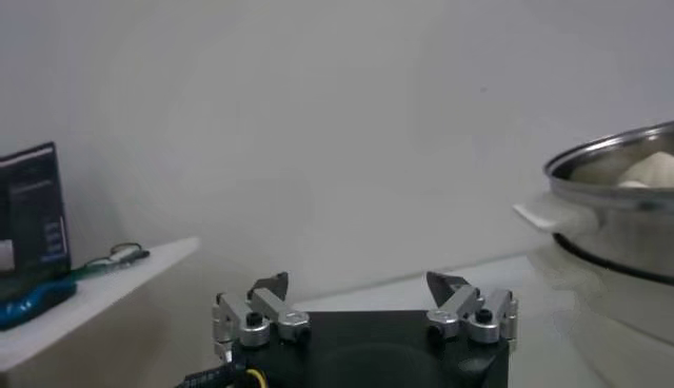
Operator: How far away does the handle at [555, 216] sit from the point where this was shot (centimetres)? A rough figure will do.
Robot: 31cm
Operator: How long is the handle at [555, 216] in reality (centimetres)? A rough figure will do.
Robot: 7cm
